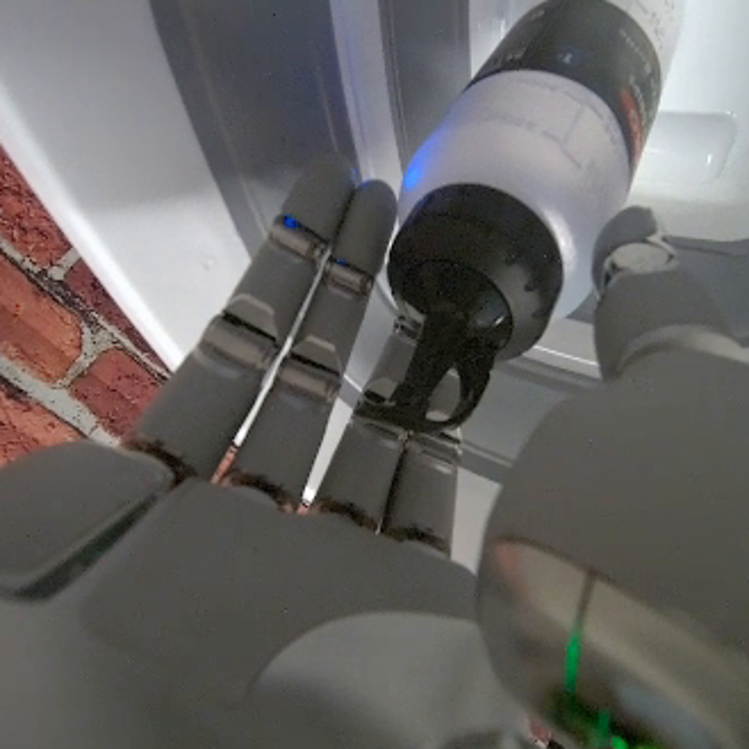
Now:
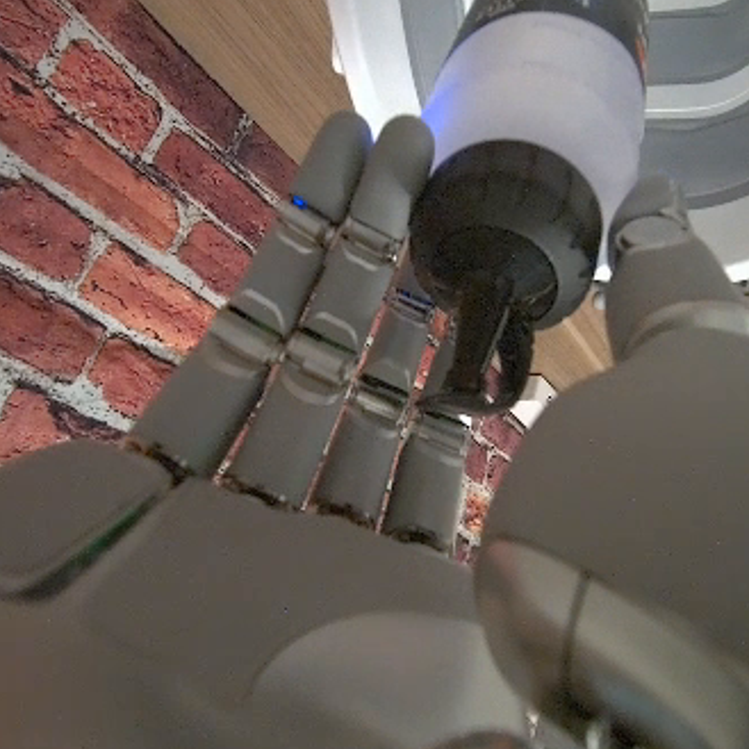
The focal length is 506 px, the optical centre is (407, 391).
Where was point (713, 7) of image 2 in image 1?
[729, 244]
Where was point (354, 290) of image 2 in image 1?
moved
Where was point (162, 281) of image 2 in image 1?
[41, 419]
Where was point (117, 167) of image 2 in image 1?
[13, 282]
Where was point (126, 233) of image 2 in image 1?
[4, 360]
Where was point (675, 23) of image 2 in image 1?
[674, 255]
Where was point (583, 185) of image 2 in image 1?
moved
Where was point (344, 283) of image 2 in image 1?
moved
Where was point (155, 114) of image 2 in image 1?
hidden
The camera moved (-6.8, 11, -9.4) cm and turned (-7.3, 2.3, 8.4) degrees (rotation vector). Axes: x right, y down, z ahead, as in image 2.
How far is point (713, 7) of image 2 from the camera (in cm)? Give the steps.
In image 1: (729, 244)
Lens distortion: small, but non-square pixels can throw off triangulation
Estimated depth: about 31.0 cm
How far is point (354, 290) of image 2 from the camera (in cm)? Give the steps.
In image 1: it moved, so can't triangulate
Estimated depth: about 11.0 cm
